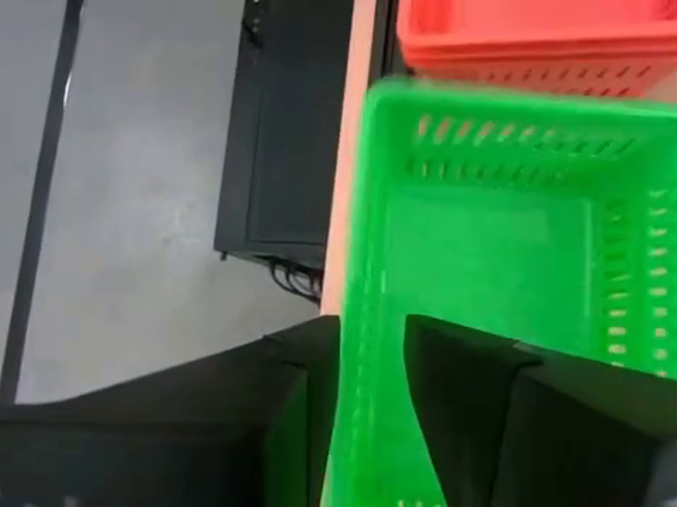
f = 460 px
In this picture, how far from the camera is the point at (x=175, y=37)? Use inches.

46.7 inches from the camera.

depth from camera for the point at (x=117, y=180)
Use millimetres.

Close to 1161 millimetres.

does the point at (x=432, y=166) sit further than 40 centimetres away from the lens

no

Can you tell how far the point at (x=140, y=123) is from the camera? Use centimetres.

Around 117.2 centimetres.

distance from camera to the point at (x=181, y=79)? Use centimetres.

115.7 centimetres.

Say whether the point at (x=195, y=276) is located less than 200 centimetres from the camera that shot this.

yes

